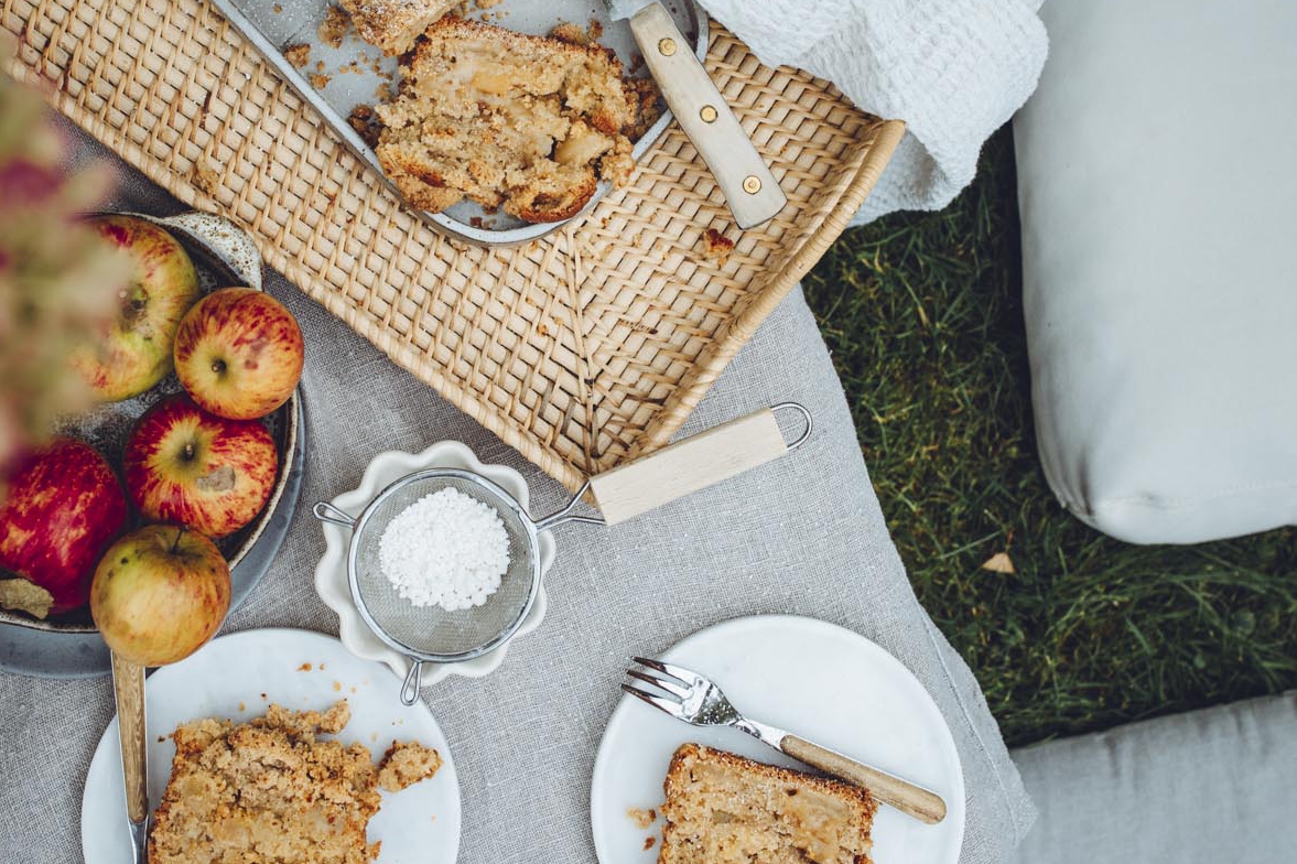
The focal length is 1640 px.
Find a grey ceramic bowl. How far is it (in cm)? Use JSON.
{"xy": [103, 429], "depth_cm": 73.6}
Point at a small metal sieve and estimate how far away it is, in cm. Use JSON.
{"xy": [521, 532], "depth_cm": 74.1}
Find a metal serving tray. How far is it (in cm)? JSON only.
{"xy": [307, 3], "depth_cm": 79.8}
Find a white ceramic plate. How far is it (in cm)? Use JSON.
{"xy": [393, 823], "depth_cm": 74.0}
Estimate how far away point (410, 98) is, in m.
0.78
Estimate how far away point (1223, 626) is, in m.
1.08
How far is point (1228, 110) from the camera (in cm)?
79.7
